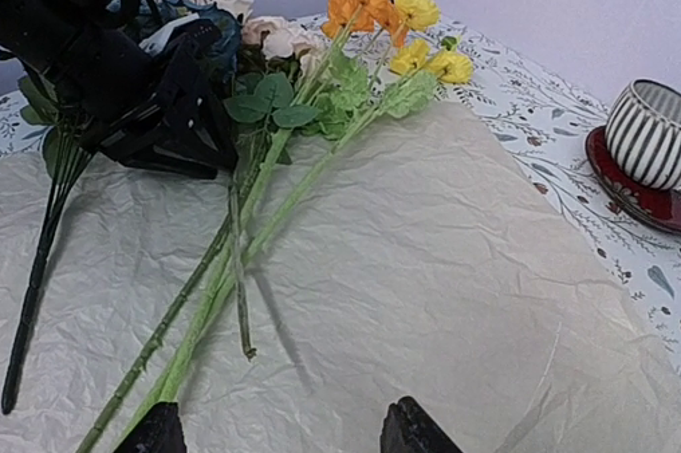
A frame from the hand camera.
Do you disagree or agree: the gripper isn't to the right of the mug in the wrist camera image. -> agree
If this picture were projected onto a screen, which side would the mug be on for the audience in front: right or left? -> right
